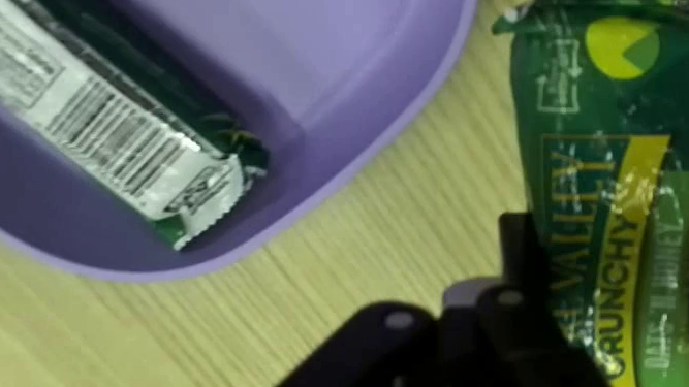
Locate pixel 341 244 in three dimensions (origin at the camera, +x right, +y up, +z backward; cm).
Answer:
(-0.1, -1.8, -26.9)

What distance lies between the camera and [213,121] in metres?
0.232

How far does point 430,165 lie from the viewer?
250 millimetres

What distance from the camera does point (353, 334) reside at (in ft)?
0.391

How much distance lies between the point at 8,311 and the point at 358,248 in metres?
0.134

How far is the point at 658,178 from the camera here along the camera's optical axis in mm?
136

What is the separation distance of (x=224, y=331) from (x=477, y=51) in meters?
0.143

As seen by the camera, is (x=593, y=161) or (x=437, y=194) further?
(x=437, y=194)

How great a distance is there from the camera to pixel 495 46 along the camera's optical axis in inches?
9.00

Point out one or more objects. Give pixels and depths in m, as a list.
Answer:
- green granola bar (615,96): 0.132 m

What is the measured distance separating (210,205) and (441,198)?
0.245 ft

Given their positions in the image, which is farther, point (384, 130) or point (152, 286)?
point (152, 286)

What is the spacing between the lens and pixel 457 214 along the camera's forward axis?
0.842 feet

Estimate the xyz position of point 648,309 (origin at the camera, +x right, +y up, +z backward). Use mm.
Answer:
(61, -23, -144)

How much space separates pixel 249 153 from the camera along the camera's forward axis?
0.234 metres

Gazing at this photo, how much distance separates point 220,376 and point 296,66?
0.131 meters

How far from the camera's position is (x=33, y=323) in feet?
0.999

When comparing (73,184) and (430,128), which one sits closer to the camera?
(430,128)
